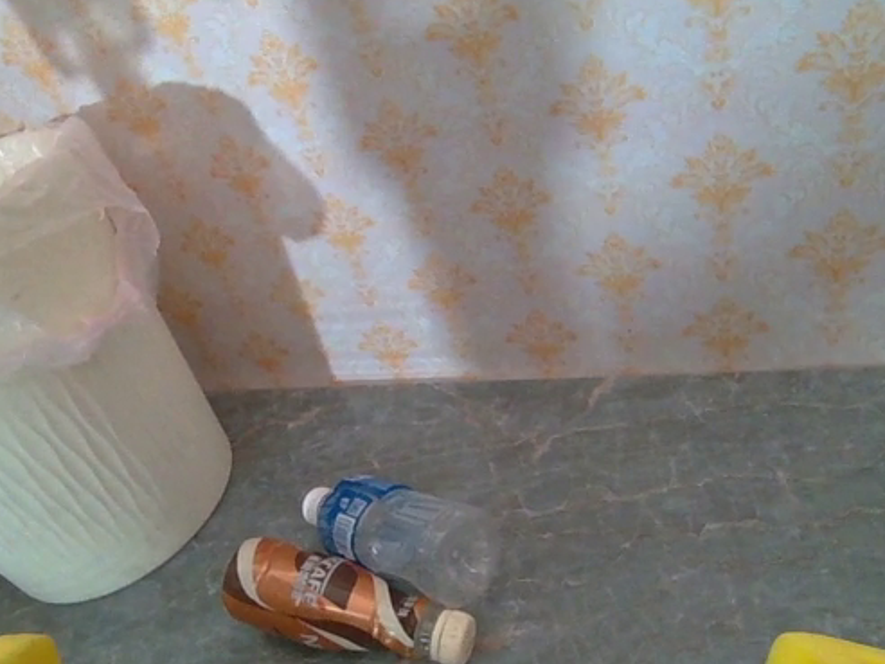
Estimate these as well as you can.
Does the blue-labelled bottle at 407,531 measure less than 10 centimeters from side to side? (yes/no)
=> Yes
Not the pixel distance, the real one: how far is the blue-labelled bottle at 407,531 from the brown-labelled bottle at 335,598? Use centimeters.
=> 6.0 centimeters
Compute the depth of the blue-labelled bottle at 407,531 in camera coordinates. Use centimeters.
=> 43.4 centimeters
